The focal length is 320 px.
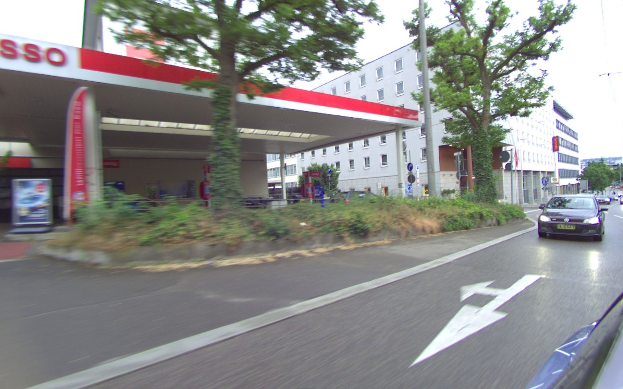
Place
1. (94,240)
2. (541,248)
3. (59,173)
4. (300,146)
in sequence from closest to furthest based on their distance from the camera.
(94,240), (541,248), (59,173), (300,146)

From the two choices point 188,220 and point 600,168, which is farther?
point 600,168

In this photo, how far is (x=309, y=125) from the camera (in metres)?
19.6

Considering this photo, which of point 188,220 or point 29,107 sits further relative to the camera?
point 29,107

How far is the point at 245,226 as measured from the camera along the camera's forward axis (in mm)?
7059

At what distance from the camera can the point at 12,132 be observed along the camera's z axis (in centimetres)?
1709

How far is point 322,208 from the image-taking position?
9627 mm

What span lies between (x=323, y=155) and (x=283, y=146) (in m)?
26.1

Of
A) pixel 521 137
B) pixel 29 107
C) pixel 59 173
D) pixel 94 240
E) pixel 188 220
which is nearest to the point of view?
pixel 94 240

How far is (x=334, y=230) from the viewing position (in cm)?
866

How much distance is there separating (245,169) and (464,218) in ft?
67.7

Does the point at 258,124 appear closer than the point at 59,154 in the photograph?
Yes

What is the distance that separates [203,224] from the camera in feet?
22.1

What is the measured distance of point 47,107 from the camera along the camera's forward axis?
42.6ft

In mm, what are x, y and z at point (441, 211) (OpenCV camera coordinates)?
(4958, 727, 11947)

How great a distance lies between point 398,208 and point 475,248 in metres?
2.73

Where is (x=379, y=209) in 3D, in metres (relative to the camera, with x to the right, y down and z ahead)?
(2.51, 0.62, 11.15)

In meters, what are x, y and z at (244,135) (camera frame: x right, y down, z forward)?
(-4.42, -3.74, 22.73)

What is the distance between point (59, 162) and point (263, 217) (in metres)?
20.5

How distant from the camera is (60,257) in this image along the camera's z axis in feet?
20.4

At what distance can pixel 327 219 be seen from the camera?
28.0ft

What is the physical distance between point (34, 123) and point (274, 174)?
168 ft

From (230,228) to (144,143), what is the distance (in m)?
18.4
